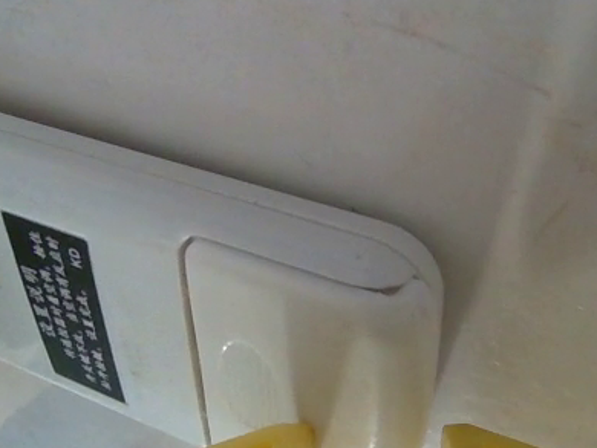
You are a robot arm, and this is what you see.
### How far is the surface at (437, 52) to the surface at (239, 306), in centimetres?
4.4 centimetres

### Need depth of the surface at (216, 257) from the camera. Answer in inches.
3.3 inches

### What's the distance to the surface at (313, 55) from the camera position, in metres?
0.078 metres

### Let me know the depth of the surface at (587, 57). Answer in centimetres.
6.0 centimetres

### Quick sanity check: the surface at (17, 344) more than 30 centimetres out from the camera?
no

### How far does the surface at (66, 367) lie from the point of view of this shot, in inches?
4.8 inches

